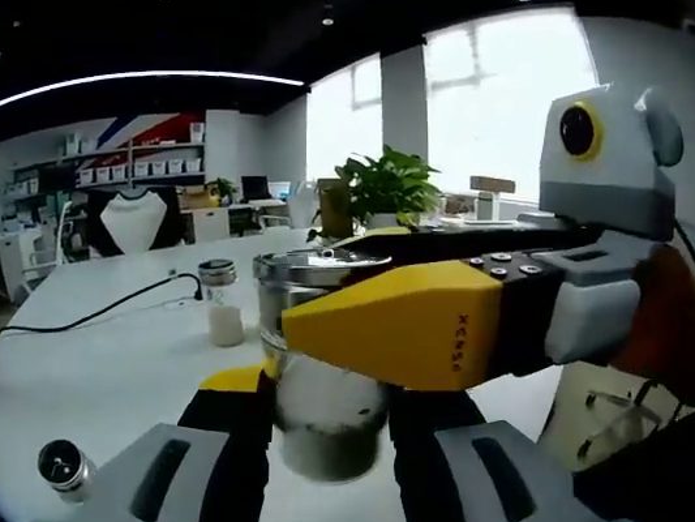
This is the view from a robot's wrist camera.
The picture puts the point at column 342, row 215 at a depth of 108.7cm.
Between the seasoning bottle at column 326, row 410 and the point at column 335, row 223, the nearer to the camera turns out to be the seasoning bottle at column 326, row 410.
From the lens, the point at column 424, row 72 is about 224.7cm away.
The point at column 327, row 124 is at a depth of 365.7cm.
